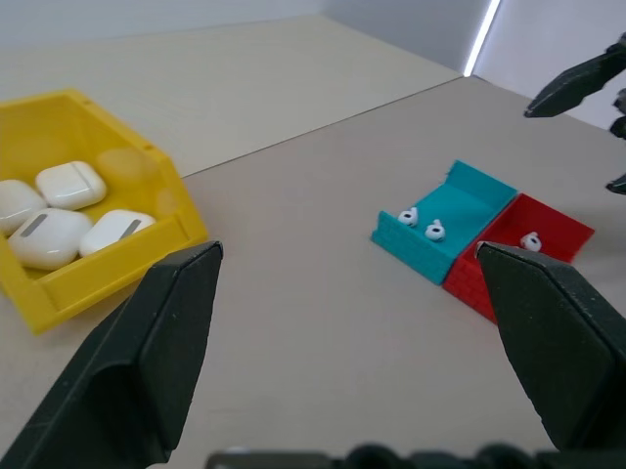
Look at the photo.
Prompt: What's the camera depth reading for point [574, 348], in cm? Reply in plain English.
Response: In camera coordinates, point [574, 348] has a depth of 6.7 cm.

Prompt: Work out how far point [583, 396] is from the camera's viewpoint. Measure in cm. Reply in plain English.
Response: The range from the camera to point [583, 396] is 6.5 cm.

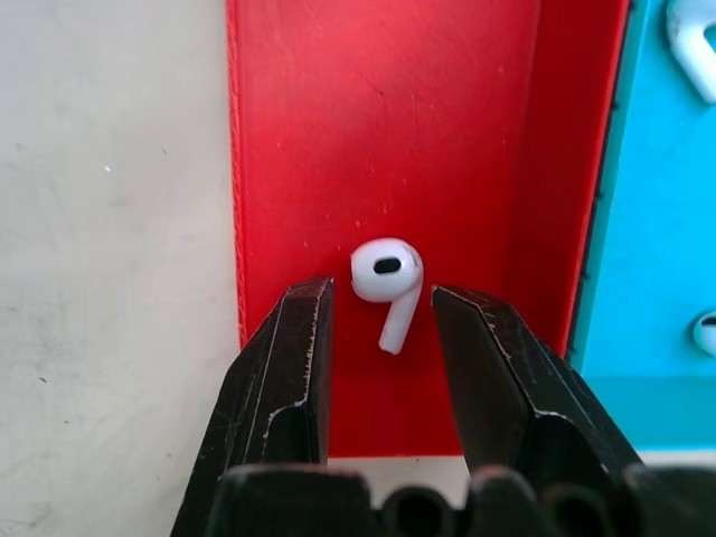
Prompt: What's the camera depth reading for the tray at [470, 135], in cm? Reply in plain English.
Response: In camera coordinates, the tray at [470, 135] has a depth of 10.6 cm.

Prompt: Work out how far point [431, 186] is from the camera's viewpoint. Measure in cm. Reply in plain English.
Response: The range from the camera to point [431, 186] is 10.8 cm.

